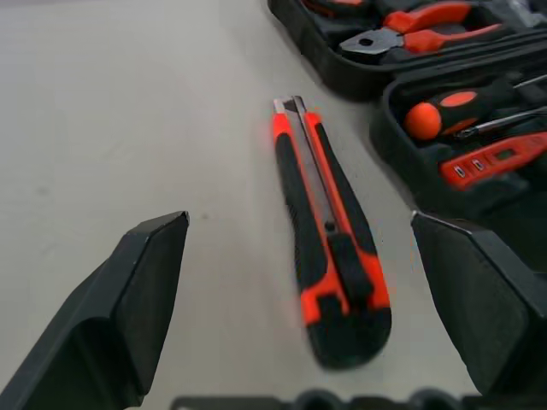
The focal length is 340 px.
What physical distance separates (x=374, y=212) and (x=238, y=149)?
82 mm

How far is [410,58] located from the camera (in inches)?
8.54

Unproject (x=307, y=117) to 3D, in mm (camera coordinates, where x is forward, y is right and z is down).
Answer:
(200, 21, -54)

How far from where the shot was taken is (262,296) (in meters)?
0.15

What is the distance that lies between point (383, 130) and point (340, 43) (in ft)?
0.27

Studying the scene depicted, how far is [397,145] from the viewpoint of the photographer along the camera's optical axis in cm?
18.8

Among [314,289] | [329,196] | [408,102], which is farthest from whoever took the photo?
[408,102]

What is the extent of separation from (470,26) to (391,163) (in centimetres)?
17.9

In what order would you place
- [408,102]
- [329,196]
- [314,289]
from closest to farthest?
1. [314,289]
2. [329,196]
3. [408,102]

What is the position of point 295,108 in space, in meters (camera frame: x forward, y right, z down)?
(0.209, 0.014, -0.062)

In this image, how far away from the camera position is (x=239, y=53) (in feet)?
0.77

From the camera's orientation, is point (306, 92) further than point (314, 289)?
Yes

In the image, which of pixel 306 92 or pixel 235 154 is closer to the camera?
pixel 235 154

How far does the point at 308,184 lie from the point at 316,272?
4.9cm

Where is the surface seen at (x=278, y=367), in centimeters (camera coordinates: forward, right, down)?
(13.2, 0.2, 6.3)

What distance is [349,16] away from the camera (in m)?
0.25

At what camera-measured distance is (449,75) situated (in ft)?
0.71

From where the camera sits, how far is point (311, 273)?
148mm

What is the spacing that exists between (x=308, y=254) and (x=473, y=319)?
3.37 inches

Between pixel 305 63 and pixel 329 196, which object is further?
pixel 305 63

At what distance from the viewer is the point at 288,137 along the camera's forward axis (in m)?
0.19

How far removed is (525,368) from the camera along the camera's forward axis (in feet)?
0.20
